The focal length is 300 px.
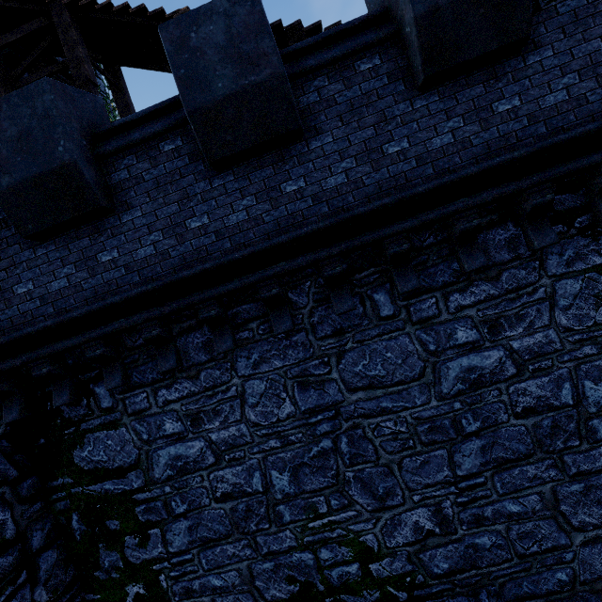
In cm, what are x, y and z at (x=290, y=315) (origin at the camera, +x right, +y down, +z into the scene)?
(-17, 23, 471)

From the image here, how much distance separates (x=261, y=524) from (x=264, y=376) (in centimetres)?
249

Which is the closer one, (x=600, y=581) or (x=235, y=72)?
(x=235, y=72)

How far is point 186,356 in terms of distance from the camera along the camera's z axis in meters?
5.05

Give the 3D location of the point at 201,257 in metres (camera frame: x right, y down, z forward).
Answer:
(-1.47, -0.65, 4.45)

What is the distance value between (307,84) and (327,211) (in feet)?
5.89

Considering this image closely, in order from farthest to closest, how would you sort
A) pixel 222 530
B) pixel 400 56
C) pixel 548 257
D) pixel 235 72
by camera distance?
pixel 222 530, pixel 548 257, pixel 400 56, pixel 235 72

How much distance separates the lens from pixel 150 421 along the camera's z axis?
5152mm

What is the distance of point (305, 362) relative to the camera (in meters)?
4.86

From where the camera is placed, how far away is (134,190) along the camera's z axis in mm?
4508

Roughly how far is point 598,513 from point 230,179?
7.40 metres

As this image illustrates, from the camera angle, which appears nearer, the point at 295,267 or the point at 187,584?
the point at 295,267

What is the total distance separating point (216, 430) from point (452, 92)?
6.13 meters

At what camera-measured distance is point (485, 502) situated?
184 inches

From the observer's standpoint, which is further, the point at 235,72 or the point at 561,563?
the point at 561,563

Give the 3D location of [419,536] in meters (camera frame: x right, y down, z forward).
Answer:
(1.89, 3.75, 4.79)

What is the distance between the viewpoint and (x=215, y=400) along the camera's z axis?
5.03 metres

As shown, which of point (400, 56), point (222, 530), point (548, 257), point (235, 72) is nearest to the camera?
point (235, 72)

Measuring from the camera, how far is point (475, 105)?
13.2 ft

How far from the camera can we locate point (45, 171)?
4.09 meters

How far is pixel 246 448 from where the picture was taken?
16.4 feet

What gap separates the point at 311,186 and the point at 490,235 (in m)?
2.79

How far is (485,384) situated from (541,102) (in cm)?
395
